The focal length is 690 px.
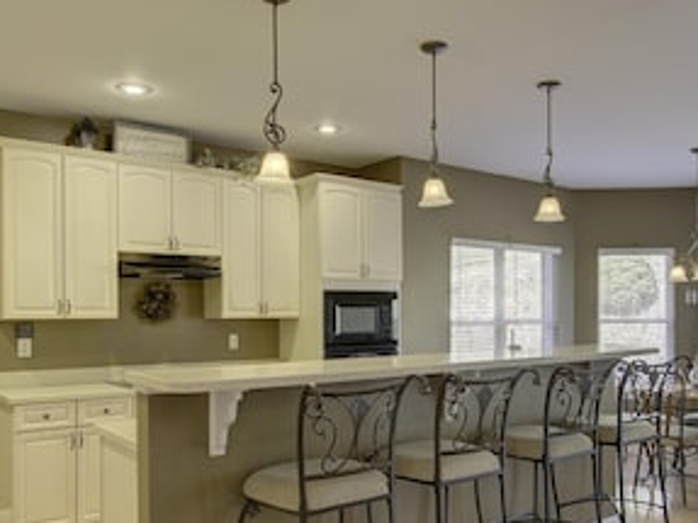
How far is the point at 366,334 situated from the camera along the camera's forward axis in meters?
5.57

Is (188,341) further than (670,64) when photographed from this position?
Yes

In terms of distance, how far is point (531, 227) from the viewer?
23.2 ft

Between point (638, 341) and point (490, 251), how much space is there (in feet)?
6.89

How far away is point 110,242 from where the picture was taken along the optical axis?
4.65m

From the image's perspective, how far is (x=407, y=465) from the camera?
2.76 m

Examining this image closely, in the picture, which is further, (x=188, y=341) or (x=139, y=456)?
(x=188, y=341)

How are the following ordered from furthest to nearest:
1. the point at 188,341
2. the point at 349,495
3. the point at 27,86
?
the point at 188,341 > the point at 27,86 > the point at 349,495

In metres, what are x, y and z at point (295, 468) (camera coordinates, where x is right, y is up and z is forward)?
(-0.20, -0.78, 2.54)

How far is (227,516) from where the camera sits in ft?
8.37

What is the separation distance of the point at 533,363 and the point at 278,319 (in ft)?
9.44

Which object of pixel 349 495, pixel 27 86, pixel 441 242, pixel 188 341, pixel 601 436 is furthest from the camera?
pixel 441 242

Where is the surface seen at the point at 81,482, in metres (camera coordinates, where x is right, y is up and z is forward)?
(-1.60, -1.34, 4.14)

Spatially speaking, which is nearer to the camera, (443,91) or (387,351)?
(443,91)

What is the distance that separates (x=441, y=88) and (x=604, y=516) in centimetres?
280

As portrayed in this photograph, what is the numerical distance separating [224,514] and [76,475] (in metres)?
1.99

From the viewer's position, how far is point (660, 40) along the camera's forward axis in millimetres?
3448

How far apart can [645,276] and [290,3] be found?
18.4 ft

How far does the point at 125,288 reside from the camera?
501 centimetres

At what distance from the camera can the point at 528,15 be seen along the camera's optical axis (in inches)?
126

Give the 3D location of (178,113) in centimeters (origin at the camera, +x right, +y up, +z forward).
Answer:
(-114, 98, 480)

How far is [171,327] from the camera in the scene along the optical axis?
5.22 meters

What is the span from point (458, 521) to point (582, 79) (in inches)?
102
